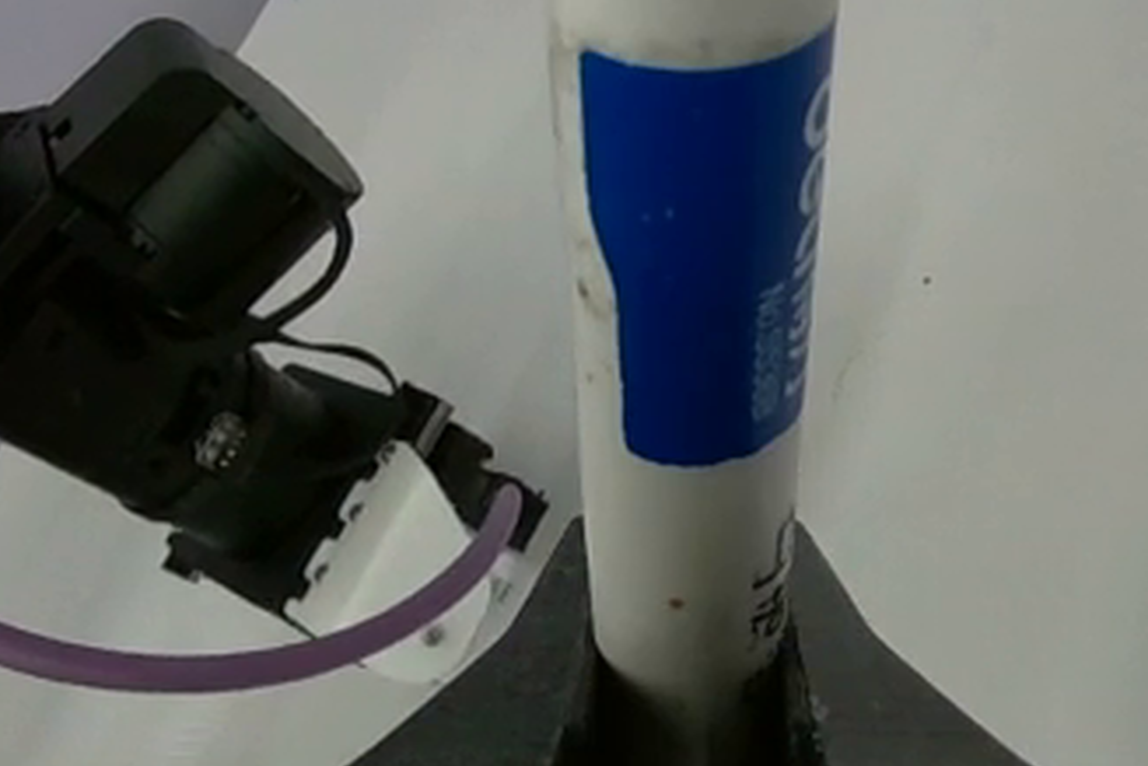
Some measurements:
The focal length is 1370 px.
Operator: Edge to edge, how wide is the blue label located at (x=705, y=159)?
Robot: 0.4 inches.
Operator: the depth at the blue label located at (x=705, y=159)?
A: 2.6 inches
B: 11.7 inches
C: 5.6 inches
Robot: A
